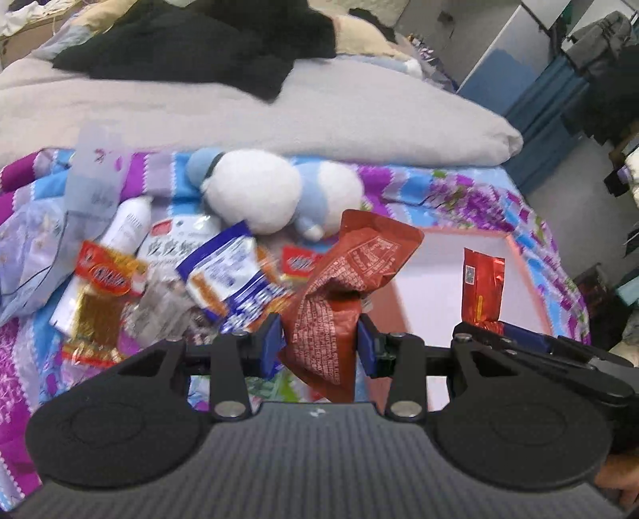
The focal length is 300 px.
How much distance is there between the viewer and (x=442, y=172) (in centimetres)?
66.9

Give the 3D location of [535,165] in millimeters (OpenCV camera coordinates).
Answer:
(1769, -689, 1886)

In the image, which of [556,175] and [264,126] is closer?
[264,126]

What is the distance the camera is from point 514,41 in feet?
4.13

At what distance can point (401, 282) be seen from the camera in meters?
0.50

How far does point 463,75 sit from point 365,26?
1.09 m

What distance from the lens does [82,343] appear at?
24.7cm

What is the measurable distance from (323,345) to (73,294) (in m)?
0.31

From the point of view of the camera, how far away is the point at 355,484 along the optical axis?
3.9cm

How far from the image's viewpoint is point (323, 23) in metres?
0.60

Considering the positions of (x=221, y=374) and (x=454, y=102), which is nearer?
(x=221, y=374)

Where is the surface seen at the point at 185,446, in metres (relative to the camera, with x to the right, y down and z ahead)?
(-0.026, 0.038, 0.044)

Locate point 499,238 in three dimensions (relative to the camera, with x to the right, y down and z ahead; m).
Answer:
(0.360, -0.024, 0.516)

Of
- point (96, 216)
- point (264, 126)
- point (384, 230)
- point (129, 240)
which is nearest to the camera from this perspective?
point (384, 230)

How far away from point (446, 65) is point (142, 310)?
2.23m

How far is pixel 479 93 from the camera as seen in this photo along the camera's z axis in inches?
59.60

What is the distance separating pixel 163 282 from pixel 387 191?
1.442 feet

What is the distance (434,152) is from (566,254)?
2083 millimetres

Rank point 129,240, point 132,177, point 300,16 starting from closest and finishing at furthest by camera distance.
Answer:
point 129,240 < point 132,177 < point 300,16

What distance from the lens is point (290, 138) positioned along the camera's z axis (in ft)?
1.66

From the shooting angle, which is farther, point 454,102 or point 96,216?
point 454,102

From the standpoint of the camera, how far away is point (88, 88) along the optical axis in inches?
14.51

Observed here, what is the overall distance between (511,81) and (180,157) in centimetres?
184.1
